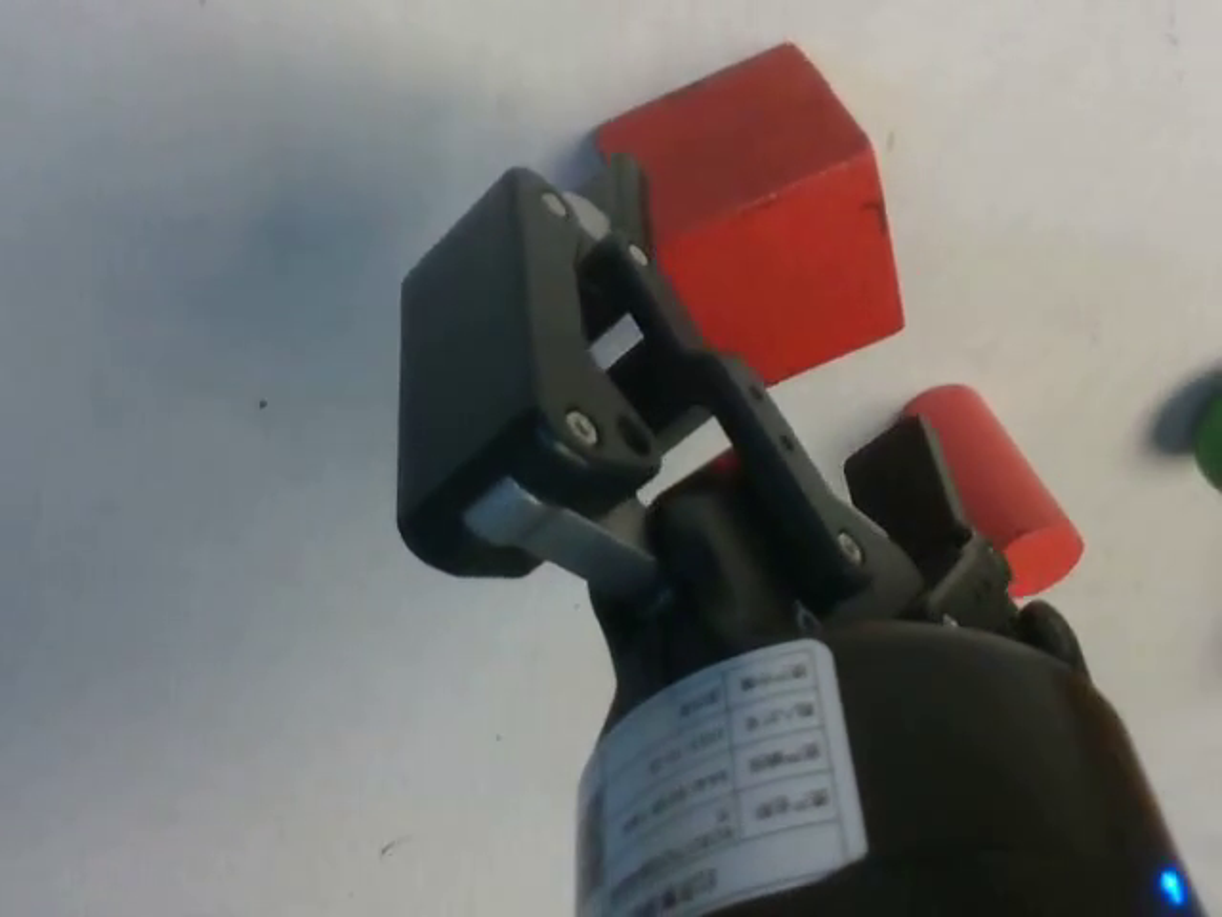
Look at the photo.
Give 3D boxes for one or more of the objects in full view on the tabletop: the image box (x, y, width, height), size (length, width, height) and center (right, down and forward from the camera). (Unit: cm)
red cube: [598, 44, 305, 340]; [4.9, 4.6, 5.1]; [3.1, -5.4, 26.4] cm

